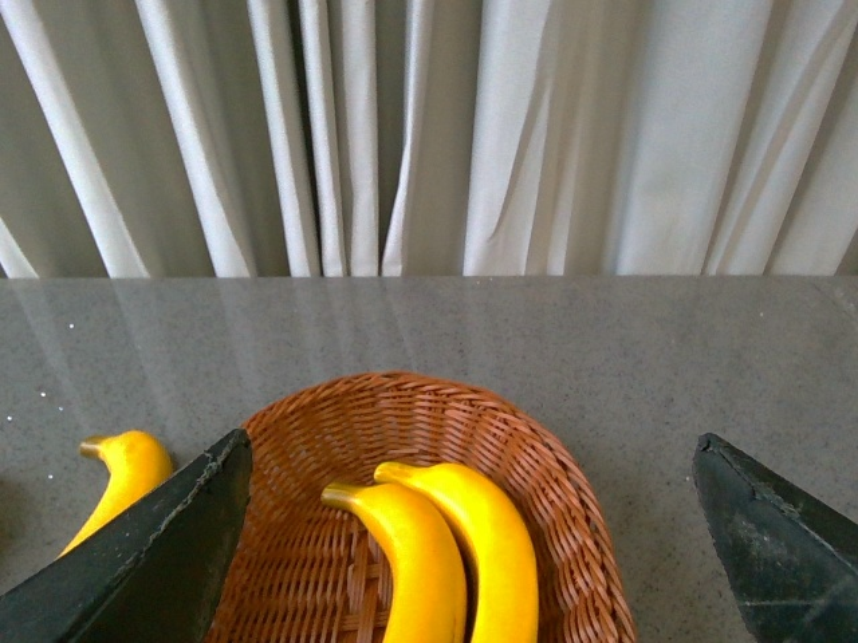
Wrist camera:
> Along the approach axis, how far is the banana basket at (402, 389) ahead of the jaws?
23.3 cm
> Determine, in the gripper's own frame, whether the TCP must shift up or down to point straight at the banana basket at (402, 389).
Down
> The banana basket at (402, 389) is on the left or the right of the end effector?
Left
